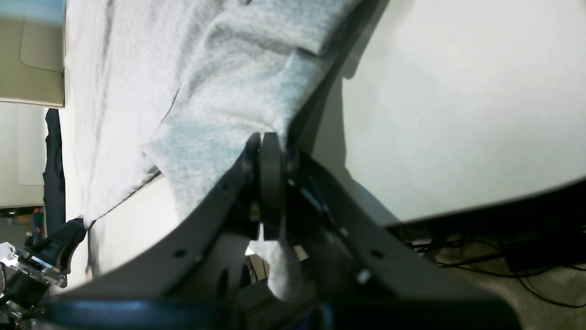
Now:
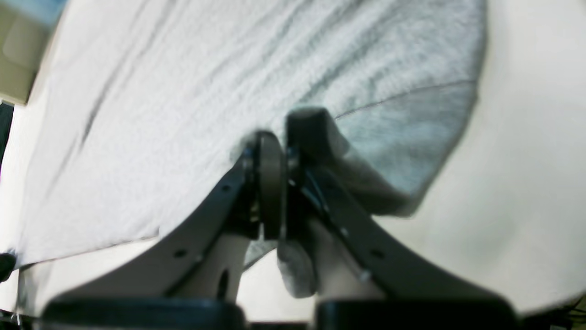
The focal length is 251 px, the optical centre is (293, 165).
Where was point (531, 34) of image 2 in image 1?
out of view
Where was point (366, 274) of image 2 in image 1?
on the gripper
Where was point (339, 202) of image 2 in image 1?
on the gripper
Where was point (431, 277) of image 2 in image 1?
on the gripper
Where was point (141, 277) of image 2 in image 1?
on the gripper
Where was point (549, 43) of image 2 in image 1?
out of view
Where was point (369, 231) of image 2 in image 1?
on the gripper
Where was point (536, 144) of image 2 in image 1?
out of view
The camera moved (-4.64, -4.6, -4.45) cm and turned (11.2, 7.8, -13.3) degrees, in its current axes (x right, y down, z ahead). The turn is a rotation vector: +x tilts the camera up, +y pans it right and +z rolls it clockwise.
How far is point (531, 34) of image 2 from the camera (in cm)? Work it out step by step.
Same point in image 1: out of view, so can't triangulate
Depth by eye ≈ 13.2 cm
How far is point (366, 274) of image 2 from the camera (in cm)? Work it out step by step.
Same point in image 1: it moves with the camera, so can't triangulate
Depth by eye ≈ 5.3 cm
